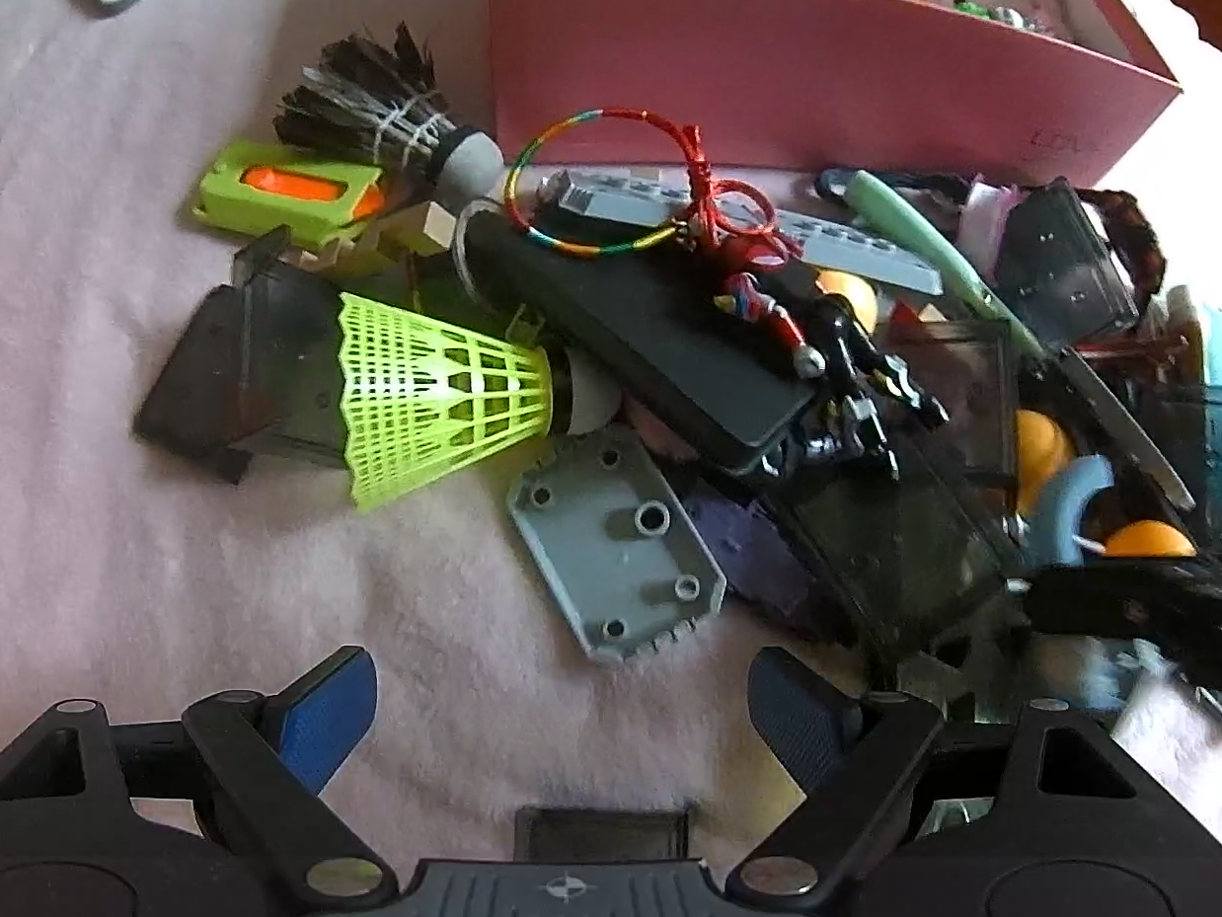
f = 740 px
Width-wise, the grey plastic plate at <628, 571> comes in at 4.6 cm.
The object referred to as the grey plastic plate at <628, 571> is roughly 6.5 cm long.
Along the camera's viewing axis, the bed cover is 26.9 cm out.
